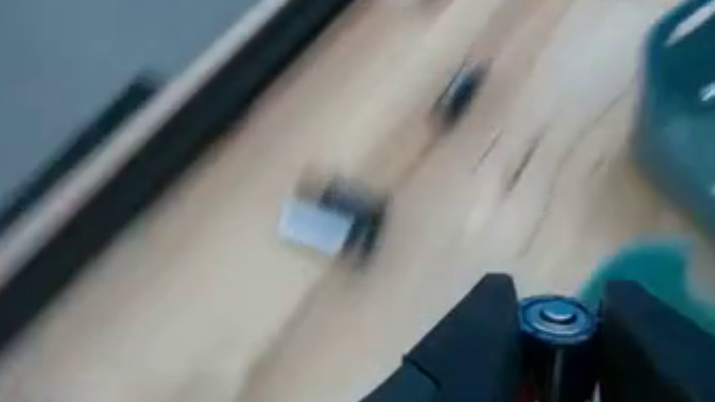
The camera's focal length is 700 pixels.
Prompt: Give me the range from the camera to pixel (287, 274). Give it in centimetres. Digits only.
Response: 35

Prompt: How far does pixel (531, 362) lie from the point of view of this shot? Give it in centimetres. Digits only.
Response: 9

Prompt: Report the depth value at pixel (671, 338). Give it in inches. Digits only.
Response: 3

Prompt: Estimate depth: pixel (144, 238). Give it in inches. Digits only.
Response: 15

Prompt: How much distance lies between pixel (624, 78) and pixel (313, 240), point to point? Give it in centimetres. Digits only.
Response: 20

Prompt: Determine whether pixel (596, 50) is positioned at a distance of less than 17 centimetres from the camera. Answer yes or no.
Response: No

